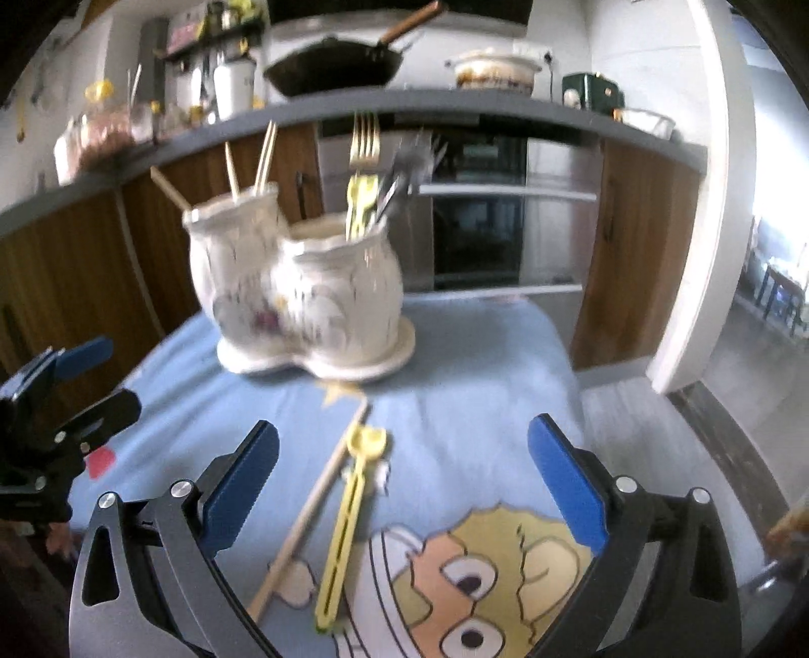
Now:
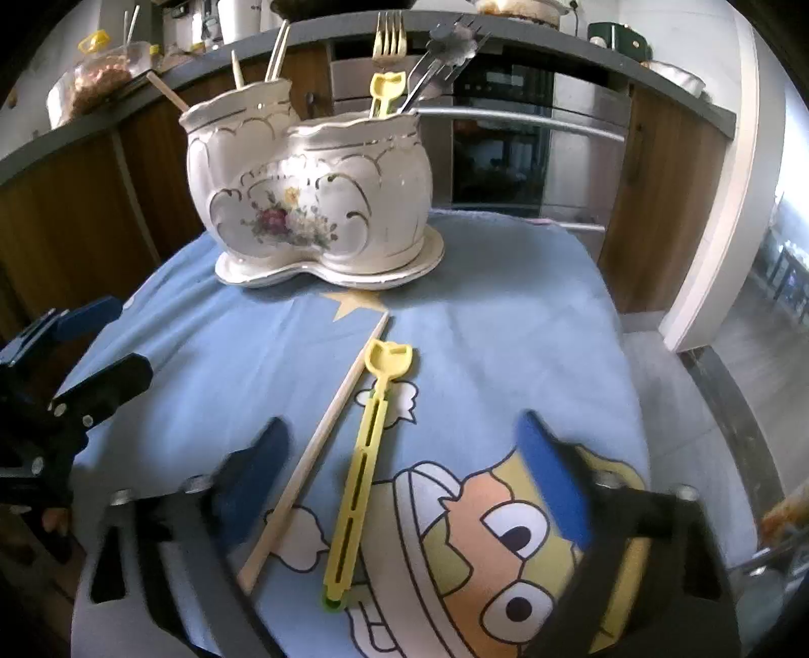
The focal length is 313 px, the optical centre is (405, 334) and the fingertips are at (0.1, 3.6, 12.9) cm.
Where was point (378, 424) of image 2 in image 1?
[357, 496]
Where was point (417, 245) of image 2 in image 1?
[391, 339]
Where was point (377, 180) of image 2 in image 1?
[352, 294]
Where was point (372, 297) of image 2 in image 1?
[354, 387]
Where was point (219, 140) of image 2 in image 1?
[219, 249]
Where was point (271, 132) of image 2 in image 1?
[262, 242]
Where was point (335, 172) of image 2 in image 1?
[318, 284]
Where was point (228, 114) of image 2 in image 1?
[225, 222]
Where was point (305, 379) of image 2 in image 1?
[299, 457]
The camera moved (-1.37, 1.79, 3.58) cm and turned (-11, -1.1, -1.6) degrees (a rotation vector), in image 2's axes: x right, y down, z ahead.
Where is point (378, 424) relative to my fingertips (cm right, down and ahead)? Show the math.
In image 1: (357, 496)
Lens distortion: too large to triangulate
Estimated depth ≈ 13.7 cm
Right of the camera ≈ -1.2 cm
Down from the camera ≈ 4.1 cm
From the fingertips = (right, down, depth) - fingertips = (-1.2, 4.1, 13.7) - (0.1, 3.6, 12.9) = (-1.3, 0.5, 0.8) cm
Would closing now pinch that exact spot? maybe
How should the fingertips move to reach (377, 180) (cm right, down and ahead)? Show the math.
In image 1: (352, 294)
Lens distortion: too large to triangulate
Estimated depth ≈ 15.0 cm
Right of the camera ≈ -1.4 cm
Down from the camera ≈ -8.1 cm
From the fingertips = (right, down, depth) - fingertips = (-1.4, -8.1, 15.0) - (0.1, 3.6, 12.9) = (-1.5, -11.7, 2.1) cm
Would closing now pinch that exact spot? no
